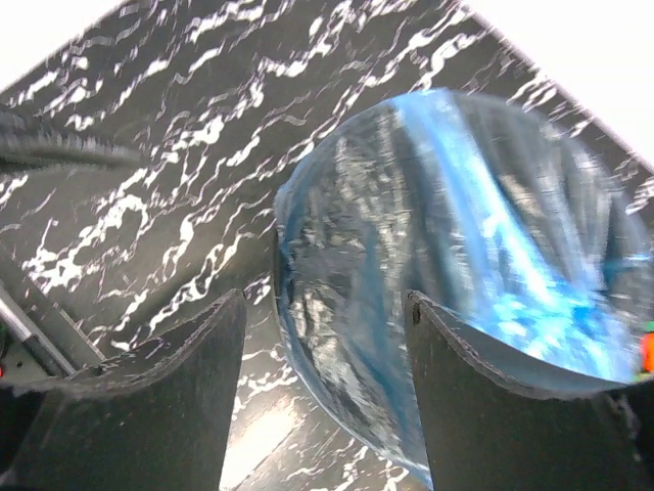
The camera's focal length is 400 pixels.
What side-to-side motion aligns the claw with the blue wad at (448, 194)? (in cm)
7.4cm to the right
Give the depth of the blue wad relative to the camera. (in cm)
Roughly 24.7cm
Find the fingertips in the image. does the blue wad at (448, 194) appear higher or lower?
Higher
